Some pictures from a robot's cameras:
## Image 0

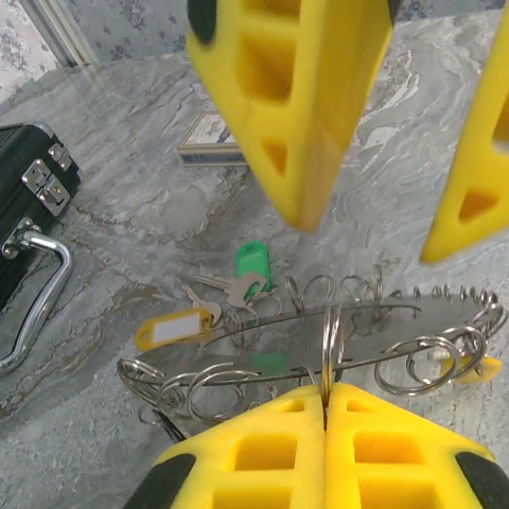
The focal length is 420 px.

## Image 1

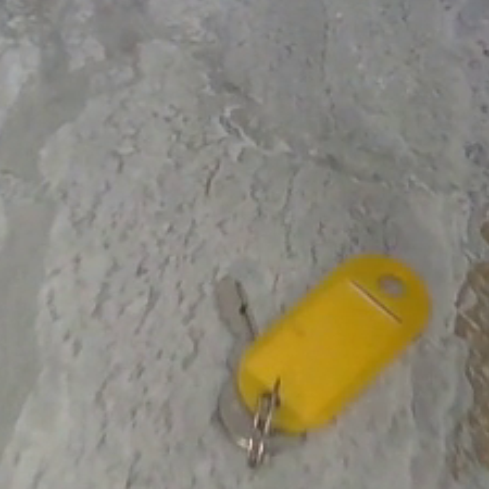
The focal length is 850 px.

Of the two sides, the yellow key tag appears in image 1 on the right.
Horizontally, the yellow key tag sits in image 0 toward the left.
